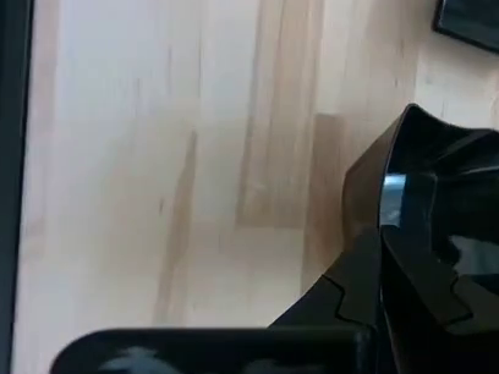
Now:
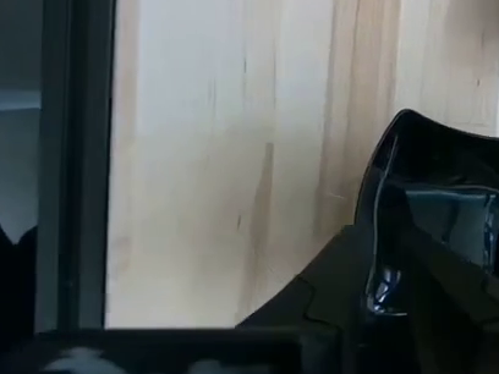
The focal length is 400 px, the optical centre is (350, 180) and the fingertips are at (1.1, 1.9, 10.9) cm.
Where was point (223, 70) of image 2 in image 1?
[147, 61]
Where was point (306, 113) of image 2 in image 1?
[230, 105]
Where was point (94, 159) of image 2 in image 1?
[8, 142]
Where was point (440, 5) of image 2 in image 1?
[362, 12]
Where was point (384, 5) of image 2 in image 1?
[309, 8]
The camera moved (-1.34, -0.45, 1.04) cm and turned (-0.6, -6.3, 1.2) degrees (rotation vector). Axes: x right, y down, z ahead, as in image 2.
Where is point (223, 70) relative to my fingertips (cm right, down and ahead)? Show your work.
Same point in image 1: (147, 61)
Lens distortion: small
With the camera's turn undone = (147, 61) rotated by (0.6, 6.3, -1.2) degrees = (197, 66)
Shift in x = 197 - 223 = -26 px
Pixels from centre = 197 - 350 = -153 px
Depth = (focal length * move right - pixels from centre * move ahead) / shift = (400 * (-1.34) - (-153) * 1.04) / (-26) = (-536 - (-159.12)) / (-26) = -376.88 / (-26) = 14.5 cm
Right of the camera = (x - centre x) * depth / focal length = (223 - 350) * 14.5 / 400 = -4.6 cm
Down from the camera = (y - centre y) * depth / focal length = (70 - 180) * 14.5 / 400 = -4.0 cm
Offset = (right, down, depth) - fingertips = (-4.6, -4.0, 14.5) - (1.1, 1.9, 10.9) = (-5.7, -5.9, 3.6) cm
Would the fingertips close on that exact spot? no
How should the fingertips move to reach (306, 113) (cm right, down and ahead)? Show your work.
Same point in image 1: (230, 105)
Lens distortion: small
With the camera's turn undone = (230, 105) rotated by (0.6, 6.3, -1.2) degrees = (275, 105)
Shift in x = 275 - 306 = -31 px
Pixels from centre = 275 - 350 = -75 px
Depth = (focal length * move right - pixels from centre * move ahead) / shift = (400 * (-1.34) - (-75) * 1.04) / (-31) = (-536 - (-78)) / (-31) = -458 / (-31) = 14.8 cm
Right of the camera = (x - centre x) * depth / focal length = (306 - 350) * 14.8 / 400 = -1.6 cm
Down from the camera = (y - centre y) * depth / focal length = (113 - 180) * 14.8 / 400 = -2.5 cm
Offset = (right, down, depth) - fingertips = (-1.6, -2.5, 14.8) - (1.1, 1.9, 10.9) = (-2.7, -4.4, 3.9) cm
Would the fingertips close on that exact spot? no
